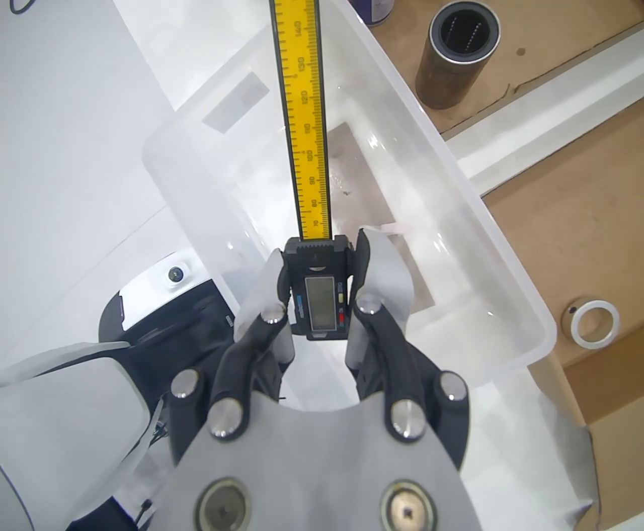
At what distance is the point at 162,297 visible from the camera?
0.76 m

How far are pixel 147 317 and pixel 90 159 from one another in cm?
107.1

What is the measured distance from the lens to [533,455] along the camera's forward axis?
24.9 centimetres

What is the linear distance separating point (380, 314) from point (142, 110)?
5.128 ft

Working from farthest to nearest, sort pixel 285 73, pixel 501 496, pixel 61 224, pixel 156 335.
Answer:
pixel 61 224 → pixel 156 335 → pixel 501 496 → pixel 285 73

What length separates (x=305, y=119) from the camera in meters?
0.09

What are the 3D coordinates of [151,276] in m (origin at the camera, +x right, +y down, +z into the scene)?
(-0.549, 0.067, 0.762)

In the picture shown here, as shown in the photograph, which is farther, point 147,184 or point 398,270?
point 147,184

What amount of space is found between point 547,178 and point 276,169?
10.71 inches

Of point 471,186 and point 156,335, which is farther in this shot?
point 156,335

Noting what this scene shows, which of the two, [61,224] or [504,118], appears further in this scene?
[61,224]

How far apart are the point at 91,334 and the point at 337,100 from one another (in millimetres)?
1857

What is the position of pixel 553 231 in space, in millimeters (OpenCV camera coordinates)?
(226, -24, 221)

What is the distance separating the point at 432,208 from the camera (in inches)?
9.51

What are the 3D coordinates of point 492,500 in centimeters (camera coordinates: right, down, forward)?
(21.3, 30.3, 26.6)

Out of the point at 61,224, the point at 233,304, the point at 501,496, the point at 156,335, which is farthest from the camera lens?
the point at 61,224

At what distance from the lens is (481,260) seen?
237 mm

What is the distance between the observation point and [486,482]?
265 millimetres

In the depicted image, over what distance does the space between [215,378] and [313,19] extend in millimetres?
121

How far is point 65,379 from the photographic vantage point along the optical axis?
300mm

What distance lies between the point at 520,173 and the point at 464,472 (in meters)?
0.34

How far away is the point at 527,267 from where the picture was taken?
0.23 meters

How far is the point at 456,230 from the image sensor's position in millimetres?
239
